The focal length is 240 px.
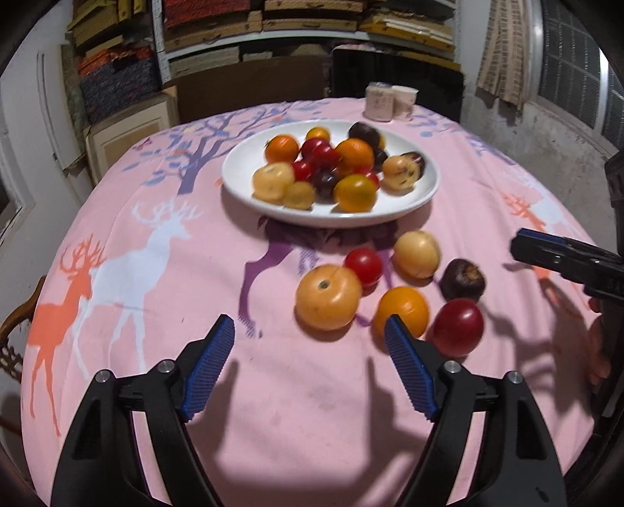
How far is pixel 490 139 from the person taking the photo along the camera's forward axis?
1.153 meters

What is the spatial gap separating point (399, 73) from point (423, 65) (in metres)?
0.210

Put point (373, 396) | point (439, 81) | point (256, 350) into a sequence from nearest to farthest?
point (373, 396) < point (256, 350) < point (439, 81)

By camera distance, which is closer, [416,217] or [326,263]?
[326,263]

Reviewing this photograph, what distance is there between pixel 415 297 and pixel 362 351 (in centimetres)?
4.8

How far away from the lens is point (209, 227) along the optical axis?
0.227m

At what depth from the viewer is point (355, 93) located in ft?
3.768

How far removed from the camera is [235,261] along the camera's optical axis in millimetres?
196

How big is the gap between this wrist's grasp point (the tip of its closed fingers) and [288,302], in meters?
0.041

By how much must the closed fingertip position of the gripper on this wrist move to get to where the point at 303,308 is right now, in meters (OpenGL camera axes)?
(-0.003, 0.003, -0.015)

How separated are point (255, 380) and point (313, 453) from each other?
58 millimetres

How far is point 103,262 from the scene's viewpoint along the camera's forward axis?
19.0 cm

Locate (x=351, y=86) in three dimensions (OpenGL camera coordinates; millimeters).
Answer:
(248, 985, -1115)

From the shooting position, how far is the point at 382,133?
1.046 feet

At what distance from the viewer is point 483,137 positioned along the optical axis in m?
1.210

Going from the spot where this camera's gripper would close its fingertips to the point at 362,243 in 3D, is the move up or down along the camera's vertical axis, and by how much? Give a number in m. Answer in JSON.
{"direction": "up", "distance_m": 0.047}

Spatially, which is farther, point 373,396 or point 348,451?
point 373,396

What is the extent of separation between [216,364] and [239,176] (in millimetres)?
224

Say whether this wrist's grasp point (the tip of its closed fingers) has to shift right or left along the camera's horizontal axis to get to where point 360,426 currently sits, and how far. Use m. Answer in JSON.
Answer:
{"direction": "right", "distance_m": 0.030}

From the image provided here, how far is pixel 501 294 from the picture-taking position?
0.162m

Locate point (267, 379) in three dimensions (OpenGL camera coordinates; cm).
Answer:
(-2.5, -7.4, -13.2)

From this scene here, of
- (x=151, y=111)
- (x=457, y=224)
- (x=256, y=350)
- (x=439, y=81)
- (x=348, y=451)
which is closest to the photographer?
(x=348, y=451)

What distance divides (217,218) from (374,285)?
16.9cm

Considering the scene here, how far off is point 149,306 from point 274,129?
0.970 feet

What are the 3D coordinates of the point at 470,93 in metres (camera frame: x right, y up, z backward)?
(1.175, 1.186, -1.133)

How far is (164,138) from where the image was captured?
45.0cm

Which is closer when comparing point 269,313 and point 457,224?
point 269,313
